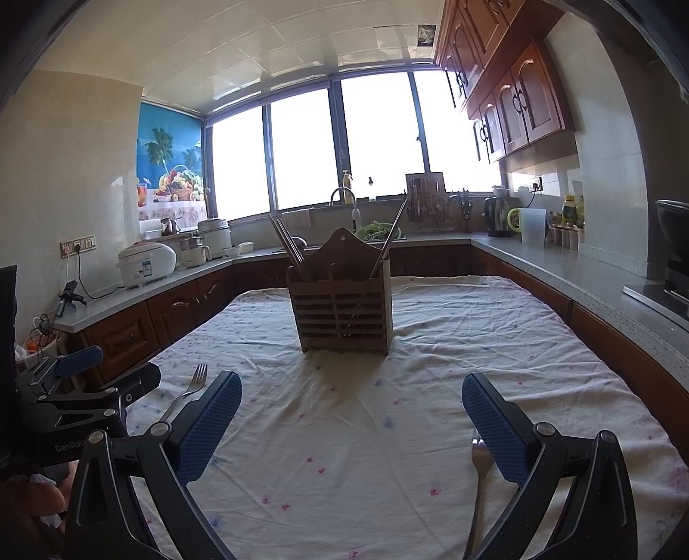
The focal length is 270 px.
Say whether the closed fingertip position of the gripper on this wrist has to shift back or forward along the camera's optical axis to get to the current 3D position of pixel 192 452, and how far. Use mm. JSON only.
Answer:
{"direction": "back", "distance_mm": 67}

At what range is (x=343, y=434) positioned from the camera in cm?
23.9

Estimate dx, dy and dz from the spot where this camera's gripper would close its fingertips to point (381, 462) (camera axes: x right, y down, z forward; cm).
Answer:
(2.7, 11.0, 7.0)

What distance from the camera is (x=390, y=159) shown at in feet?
6.236

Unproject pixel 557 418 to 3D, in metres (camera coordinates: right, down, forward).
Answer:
(0.213, 0.126, 0.188)

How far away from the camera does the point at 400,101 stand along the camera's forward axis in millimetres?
1738

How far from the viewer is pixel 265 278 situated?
156.2cm

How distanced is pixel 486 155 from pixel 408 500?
1.863m

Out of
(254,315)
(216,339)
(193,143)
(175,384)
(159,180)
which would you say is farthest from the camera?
(193,143)

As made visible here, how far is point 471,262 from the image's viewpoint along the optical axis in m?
1.289

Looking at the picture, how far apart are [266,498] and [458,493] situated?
0.505ft

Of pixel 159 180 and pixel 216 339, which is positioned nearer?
pixel 216 339

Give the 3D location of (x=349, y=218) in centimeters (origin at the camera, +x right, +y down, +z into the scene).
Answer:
(-0.1, -56.2, 188.7)

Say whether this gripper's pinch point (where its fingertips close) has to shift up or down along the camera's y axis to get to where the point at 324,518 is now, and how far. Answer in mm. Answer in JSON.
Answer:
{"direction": "down", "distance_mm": 131}

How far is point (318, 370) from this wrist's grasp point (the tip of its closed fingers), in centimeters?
24.7

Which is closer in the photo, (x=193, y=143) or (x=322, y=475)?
(x=322, y=475)

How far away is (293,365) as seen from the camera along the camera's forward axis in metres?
0.383

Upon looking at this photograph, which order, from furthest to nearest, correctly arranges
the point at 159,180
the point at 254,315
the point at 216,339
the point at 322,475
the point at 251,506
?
the point at 159,180, the point at 254,315, the point at 216,339, the point at 322,475, the point at 251,506

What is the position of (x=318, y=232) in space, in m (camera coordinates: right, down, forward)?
(-0.235, -0.478, 1.963)

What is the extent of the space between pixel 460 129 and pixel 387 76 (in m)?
0.782

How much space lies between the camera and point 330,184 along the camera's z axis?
2.061 meters

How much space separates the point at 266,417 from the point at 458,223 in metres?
1.698

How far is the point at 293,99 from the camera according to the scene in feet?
6.179

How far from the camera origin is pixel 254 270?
5.115 ft

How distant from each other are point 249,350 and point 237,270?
4.228ft

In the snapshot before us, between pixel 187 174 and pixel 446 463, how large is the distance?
2.611 metres

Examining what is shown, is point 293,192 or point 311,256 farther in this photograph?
point 293,192
